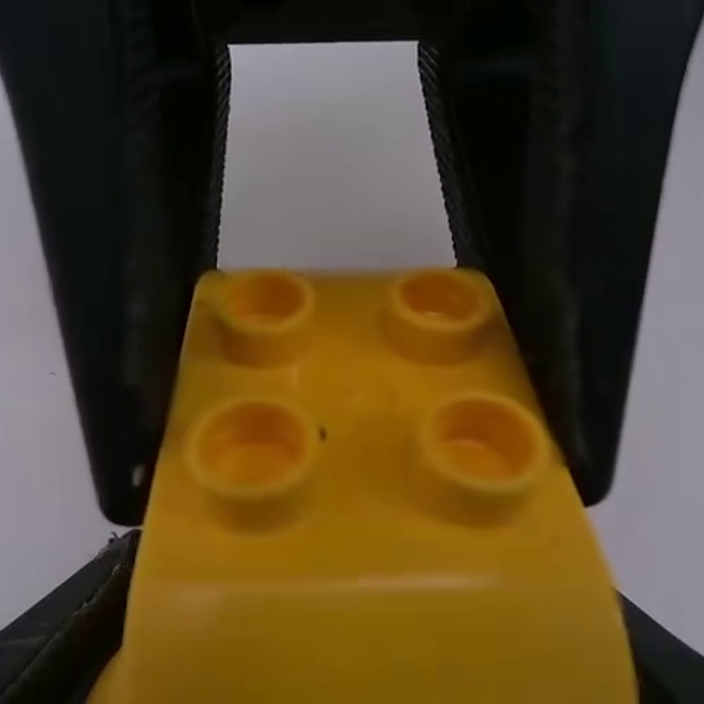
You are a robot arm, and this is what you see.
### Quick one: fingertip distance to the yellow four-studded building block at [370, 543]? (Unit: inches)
2.1

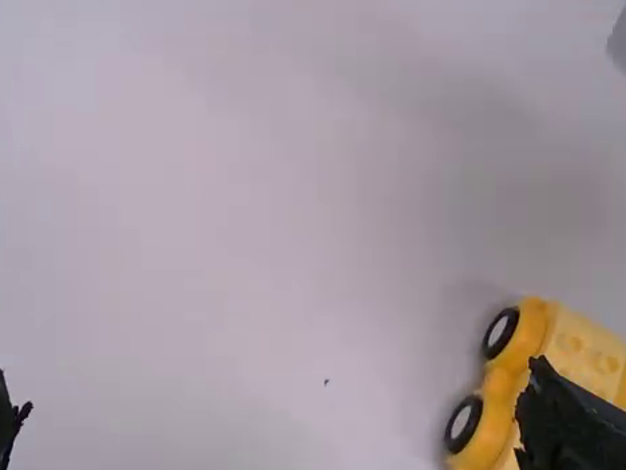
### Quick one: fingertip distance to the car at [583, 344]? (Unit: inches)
7.7

